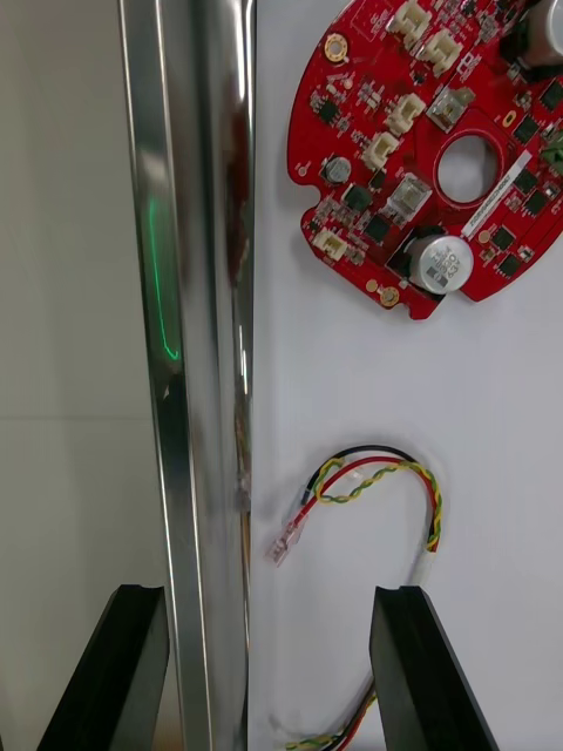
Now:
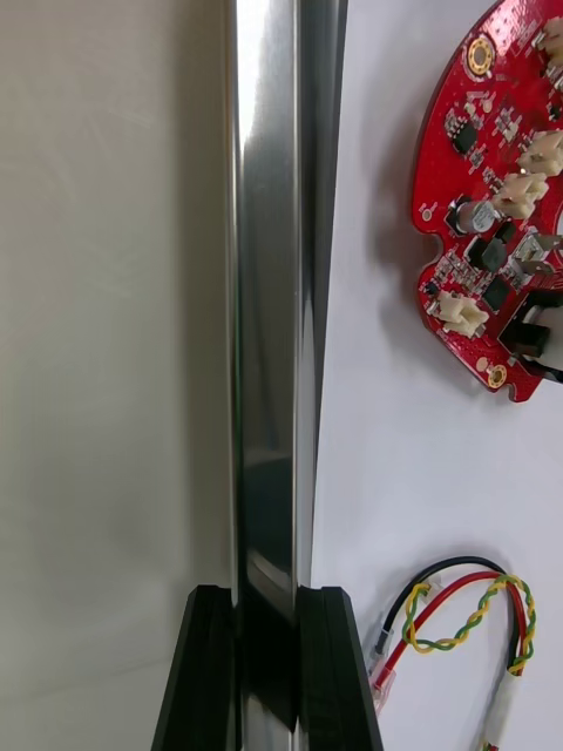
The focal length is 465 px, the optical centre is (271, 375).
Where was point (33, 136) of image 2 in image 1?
out of view
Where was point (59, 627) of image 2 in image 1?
[532, 370]
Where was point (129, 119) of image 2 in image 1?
out of view
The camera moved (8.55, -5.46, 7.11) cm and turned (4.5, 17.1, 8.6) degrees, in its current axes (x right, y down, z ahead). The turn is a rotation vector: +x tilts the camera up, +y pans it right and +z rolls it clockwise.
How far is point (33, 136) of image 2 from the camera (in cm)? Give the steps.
In image 1: out of view, so can't triangulate
Depth ≈ 8.5 cm
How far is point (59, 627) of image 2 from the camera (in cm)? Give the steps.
In image 1: (532, 370)
Lens distortion: small
Corrected for the turn = (532, 370) rotated by (-4.5, -17.1, -8.6) degrees = (371, 380)
Shift in x = 371 − 59 = 312 px
Pixels from centre = 371 − 271 = 100 px
Depth = (focal length × move right − pixels from centre × move ahead) ÷ shift = (465 × 8.55 − 100 × 7.11) ÷ 312 = (3975.75 − 711) ÷ 312 = 3264.75 ÷ 312 = 10.5 cm
